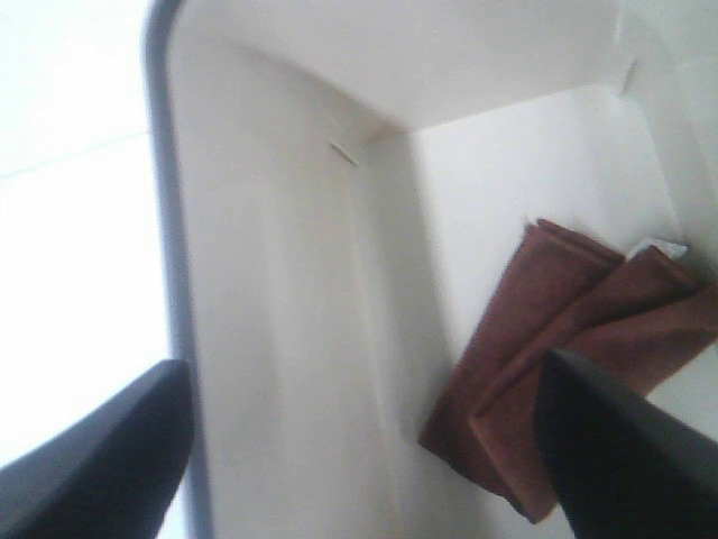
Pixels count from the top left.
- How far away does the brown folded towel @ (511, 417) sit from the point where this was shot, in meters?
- 0.356 m
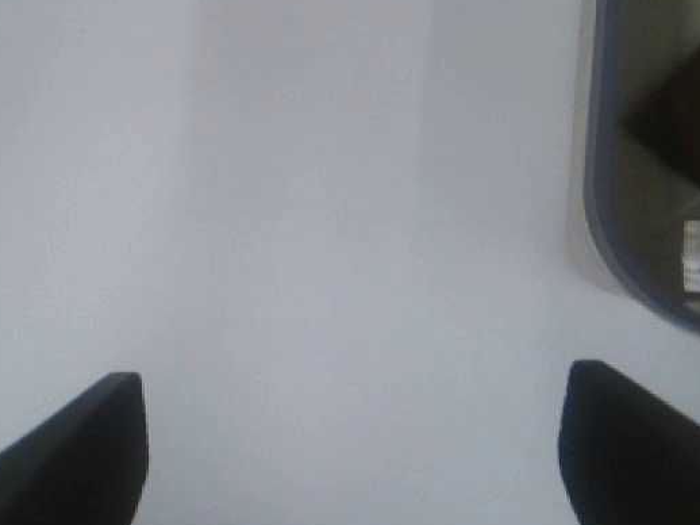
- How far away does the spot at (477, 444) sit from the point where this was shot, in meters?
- 0.402 m
